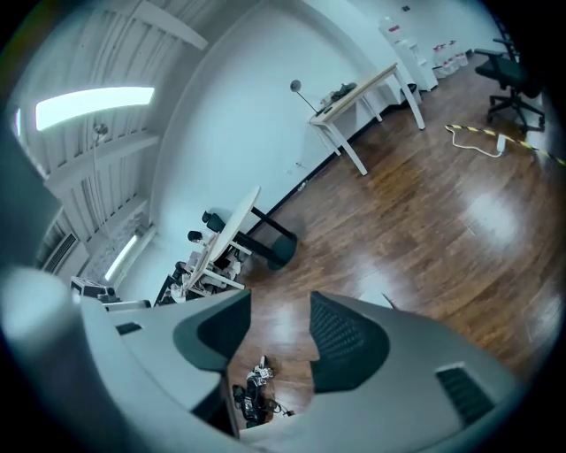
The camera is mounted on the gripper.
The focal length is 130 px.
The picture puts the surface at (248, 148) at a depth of 2.02 m.
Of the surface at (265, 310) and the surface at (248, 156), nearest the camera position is the surface at (265, 310).
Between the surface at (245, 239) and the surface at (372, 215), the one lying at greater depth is the surface at (245, 239).
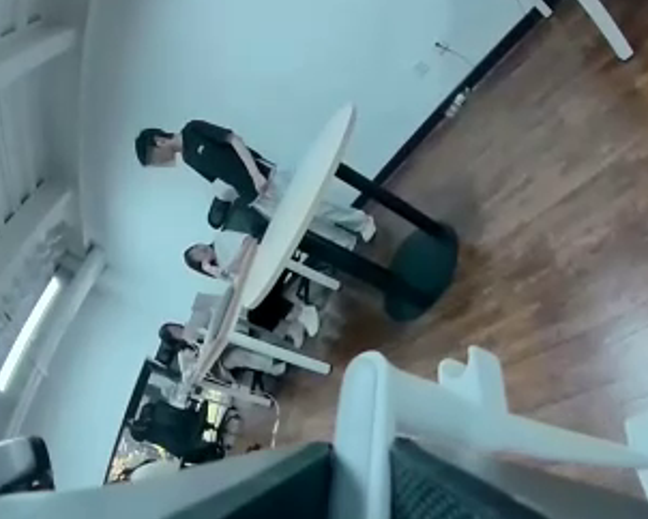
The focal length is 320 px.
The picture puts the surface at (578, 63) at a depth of 1.13 m.
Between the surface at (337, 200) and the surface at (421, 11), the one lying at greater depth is the surface at (337, 200).
